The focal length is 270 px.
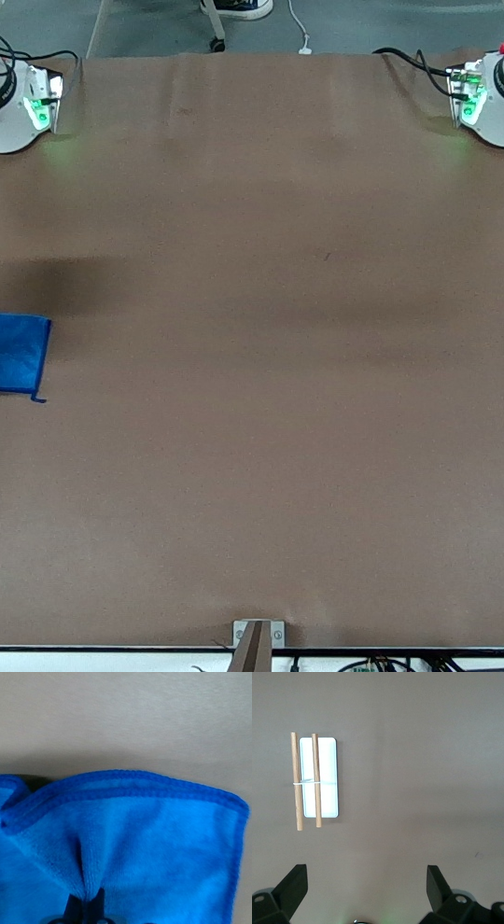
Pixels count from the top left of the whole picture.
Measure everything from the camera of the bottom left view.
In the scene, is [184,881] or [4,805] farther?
[184,881]

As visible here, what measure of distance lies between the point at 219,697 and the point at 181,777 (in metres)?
0.05

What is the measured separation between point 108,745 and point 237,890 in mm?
126

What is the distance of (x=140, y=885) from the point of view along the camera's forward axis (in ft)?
0.54

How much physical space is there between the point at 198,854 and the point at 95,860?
66 millimetres

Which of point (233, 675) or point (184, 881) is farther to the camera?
point (184, 881)

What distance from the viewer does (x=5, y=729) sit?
0.15 m

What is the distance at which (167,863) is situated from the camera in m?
0.17

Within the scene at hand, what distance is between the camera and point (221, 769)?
0.526 feet

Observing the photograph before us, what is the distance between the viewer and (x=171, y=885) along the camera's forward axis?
0.557 feet

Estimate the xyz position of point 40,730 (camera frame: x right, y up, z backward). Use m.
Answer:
(-0.049, 0.038, -0.149)

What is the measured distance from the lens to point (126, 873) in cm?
16.0

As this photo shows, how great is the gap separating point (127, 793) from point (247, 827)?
0.08 metres

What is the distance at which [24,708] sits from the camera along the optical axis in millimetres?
146

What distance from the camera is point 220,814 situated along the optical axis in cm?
16.3

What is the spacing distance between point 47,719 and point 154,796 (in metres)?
0.07

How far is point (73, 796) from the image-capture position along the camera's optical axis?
145 millimetres

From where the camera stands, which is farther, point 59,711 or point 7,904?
point 7,904

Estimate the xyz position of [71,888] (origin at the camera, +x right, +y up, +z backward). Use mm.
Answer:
(-29, -49, -141)

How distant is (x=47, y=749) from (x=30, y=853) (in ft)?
0.20

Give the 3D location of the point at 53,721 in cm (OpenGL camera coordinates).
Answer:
(-4.1, 4.3, -14.8)
